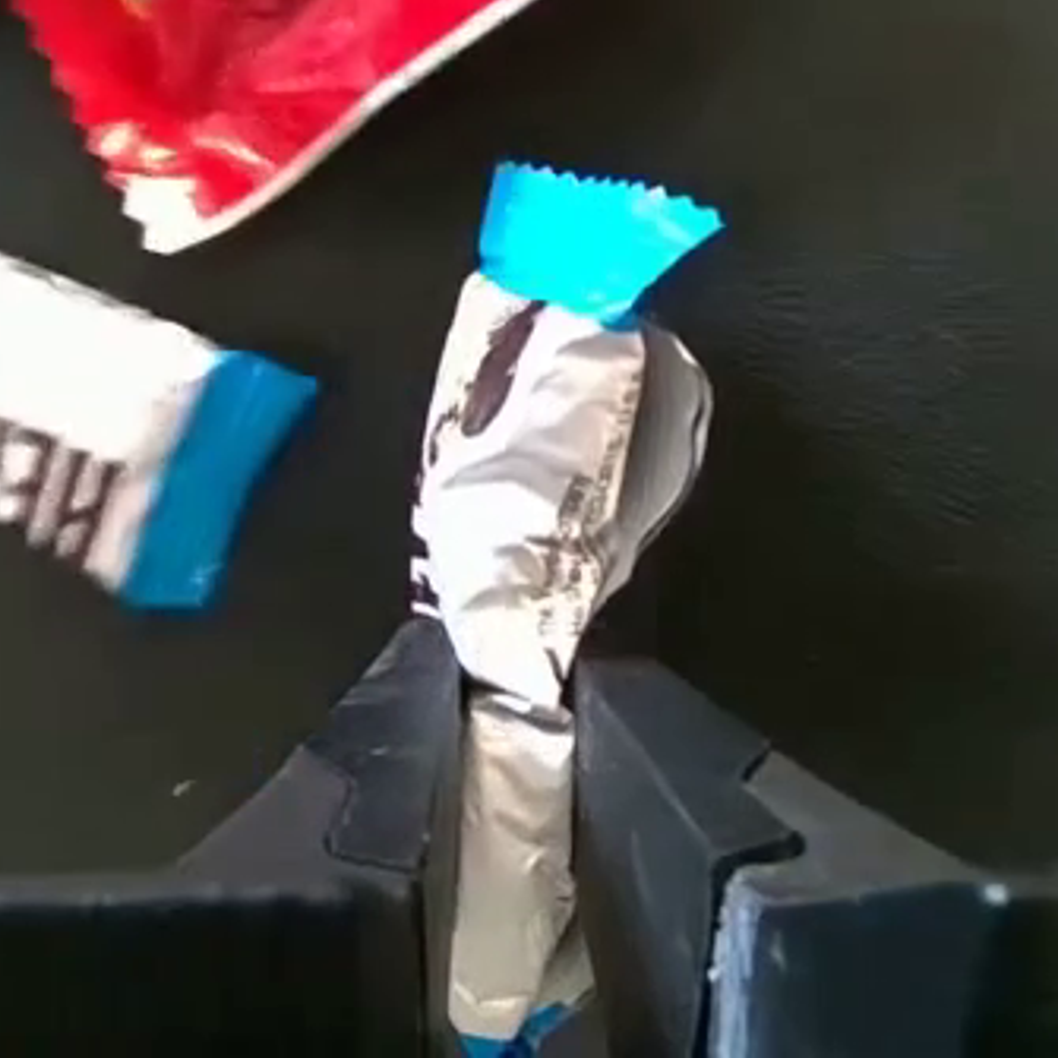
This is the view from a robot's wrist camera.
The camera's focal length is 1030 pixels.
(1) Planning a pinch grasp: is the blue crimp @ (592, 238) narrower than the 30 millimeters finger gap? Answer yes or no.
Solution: yes
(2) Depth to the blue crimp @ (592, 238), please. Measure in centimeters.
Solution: about 9.8 centimeters
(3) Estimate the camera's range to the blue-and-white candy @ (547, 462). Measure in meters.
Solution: about 0.095 meters
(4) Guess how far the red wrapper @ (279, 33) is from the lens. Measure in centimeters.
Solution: about 10.0 centimeters
